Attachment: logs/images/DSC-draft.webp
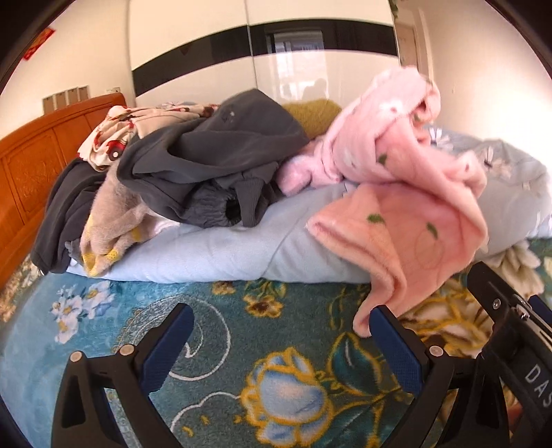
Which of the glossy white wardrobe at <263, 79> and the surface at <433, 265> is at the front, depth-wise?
the surface at <433, 265>
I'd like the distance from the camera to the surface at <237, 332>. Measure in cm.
18.5 centimetres
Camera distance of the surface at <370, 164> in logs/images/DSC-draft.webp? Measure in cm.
19.6 centimetres
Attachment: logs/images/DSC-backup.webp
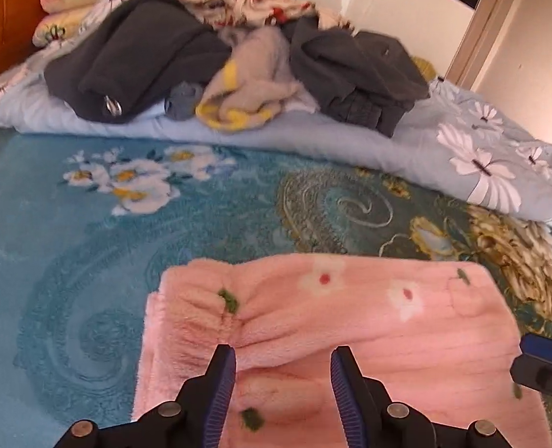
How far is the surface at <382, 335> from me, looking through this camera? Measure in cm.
15.9 centimetres
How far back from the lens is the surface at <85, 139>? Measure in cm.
37.5 centimetres
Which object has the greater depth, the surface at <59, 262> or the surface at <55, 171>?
the surface at <55, 171>
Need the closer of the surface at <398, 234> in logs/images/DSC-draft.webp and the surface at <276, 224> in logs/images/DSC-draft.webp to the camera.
the surface at <398, 234> in logs/images/DSC-draft.webp
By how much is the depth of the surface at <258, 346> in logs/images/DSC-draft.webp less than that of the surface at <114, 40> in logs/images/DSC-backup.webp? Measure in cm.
11.6 centimetres
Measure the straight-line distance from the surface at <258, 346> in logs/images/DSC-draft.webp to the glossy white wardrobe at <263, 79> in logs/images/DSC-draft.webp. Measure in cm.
157.4 centimetres
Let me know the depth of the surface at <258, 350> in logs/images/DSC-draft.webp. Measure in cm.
16.8 centimetres
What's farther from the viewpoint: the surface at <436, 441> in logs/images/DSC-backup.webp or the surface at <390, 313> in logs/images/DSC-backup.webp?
the surface at <390, 313> in logs/images/DSC-backup.webp
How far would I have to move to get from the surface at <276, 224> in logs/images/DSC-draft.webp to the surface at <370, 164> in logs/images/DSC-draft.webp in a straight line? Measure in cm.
12.1 centimetres
